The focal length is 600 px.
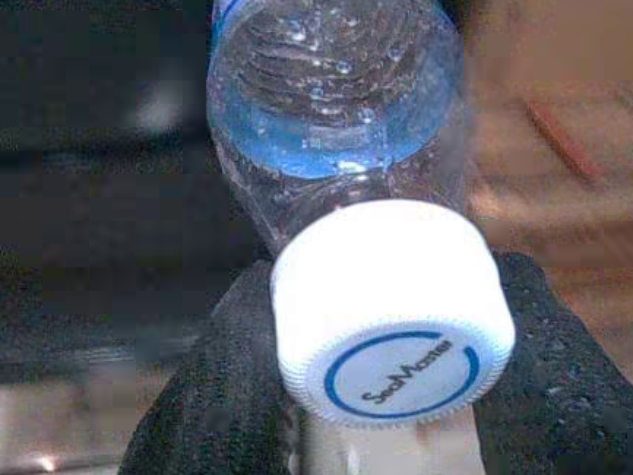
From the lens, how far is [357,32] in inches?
3.87

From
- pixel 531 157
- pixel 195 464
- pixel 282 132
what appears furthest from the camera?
pixel 531 157

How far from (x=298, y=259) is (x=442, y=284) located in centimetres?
1.8

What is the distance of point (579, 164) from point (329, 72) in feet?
2.124

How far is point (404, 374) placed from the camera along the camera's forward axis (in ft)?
0.232

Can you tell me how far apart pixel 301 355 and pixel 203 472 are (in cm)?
1.6

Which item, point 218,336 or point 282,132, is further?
point 282,132

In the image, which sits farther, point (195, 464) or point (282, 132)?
point (282, 132)

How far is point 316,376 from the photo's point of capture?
6.8 centimetres

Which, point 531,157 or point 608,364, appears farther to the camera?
point 531,157

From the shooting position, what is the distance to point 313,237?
2.86 inches

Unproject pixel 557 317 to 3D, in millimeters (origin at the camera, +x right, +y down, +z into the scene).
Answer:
(29, 10, 72)

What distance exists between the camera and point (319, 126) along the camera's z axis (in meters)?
0.093

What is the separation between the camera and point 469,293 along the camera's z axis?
65 mm

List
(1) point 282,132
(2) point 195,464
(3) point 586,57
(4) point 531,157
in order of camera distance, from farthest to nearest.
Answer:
1. (3) point 586,57
2. (4) point 531,157
3. (1) point 282,132
4. (2) point 195,464

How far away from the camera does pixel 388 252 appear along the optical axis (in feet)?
0.218

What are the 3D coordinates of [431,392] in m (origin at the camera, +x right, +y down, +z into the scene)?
(0.014, 0.019, 0.074)

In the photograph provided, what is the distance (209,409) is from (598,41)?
0.933 m

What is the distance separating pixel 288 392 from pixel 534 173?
2.234 feet

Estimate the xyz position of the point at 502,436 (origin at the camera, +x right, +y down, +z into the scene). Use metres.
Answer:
(0.023, 0.025, 0.073)

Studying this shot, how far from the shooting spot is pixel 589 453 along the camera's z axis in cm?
6.1

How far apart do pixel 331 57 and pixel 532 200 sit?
609 millimetres

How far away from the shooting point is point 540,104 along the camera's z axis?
810mm
